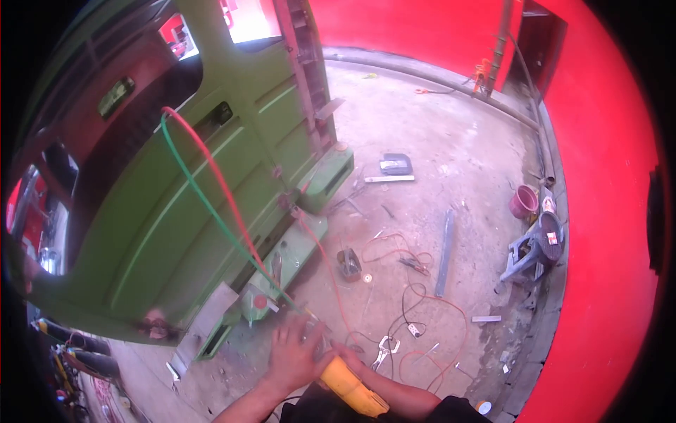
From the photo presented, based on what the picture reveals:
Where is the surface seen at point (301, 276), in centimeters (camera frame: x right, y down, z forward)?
(-24.5, 40.7, 151.1)

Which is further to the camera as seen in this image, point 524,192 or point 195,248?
point 524,192

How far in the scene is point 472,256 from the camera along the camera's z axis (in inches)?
55.44

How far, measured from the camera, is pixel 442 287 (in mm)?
1335

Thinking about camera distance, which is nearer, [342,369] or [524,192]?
[342,369]

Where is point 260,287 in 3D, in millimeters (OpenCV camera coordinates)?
(-425, 380, 1132)

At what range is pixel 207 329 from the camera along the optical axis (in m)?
0.762

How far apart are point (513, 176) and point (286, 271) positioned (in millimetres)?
2379

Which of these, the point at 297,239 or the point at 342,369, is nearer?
the point at 342,369

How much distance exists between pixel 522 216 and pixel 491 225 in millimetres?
466

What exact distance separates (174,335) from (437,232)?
71.77 inches

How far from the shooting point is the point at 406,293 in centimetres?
137.7

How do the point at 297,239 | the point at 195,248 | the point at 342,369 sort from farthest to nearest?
the point at 297,239
the point at 195,248
the point at 342,369

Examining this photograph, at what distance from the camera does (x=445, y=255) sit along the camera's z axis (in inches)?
56.93

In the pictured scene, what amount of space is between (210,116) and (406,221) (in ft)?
4.802

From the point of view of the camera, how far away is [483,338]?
1104 millimetres

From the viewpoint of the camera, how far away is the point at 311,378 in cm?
30.1

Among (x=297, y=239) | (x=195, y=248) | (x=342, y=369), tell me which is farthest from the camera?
(x=297, y=239)

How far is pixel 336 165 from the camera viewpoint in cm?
115.6

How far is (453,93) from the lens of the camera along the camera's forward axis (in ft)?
7.699

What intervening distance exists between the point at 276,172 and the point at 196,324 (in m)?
0.819

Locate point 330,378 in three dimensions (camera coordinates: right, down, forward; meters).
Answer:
(-0.010, 0.317, 0.348)

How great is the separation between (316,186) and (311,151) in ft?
0.595
